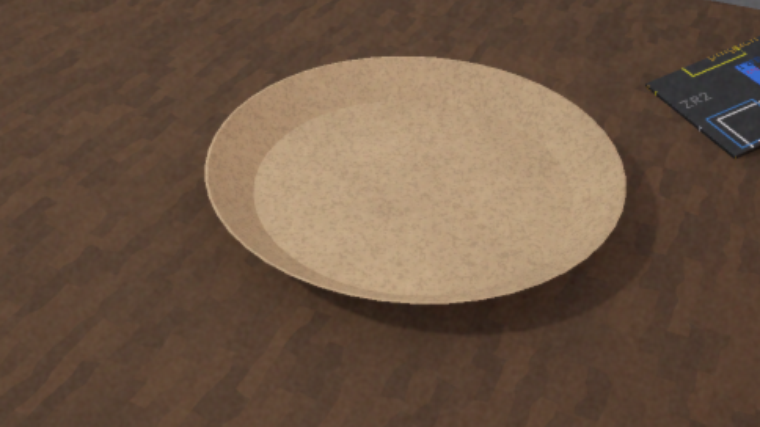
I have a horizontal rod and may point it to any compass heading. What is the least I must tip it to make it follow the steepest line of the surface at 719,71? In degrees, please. 14°
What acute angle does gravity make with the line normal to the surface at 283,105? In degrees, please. 39°
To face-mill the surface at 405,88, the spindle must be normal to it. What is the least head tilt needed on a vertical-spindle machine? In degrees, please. 39°
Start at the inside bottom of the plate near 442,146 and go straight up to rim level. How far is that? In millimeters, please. 22 millimeters
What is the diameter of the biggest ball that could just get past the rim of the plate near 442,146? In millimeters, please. 261 millimeters
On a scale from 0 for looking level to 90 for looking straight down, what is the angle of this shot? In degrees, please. 39°
